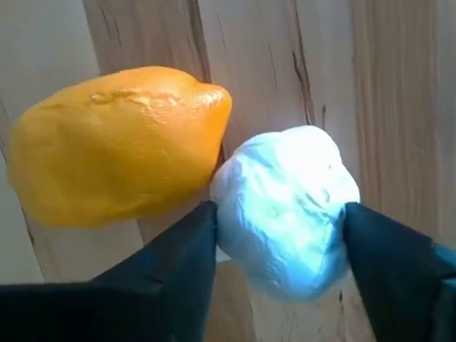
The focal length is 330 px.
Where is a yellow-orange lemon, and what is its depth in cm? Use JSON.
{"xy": [114, 144], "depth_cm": 9.0}
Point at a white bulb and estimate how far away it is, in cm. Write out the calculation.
Pixel: (284, 187)
Opposite edges: (276, 133), (300, 299)
Size in pixels = √((300 − 276)² + (299 − 133)²) = 168 px
Physical size ≈ 5.0 cm
Distance from the camera = focal length × physical size / size in pixels = 330 × 5.0 / 168 = 9.8 cm
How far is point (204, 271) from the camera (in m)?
0.083
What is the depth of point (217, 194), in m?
0.105
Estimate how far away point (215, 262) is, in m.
0.098
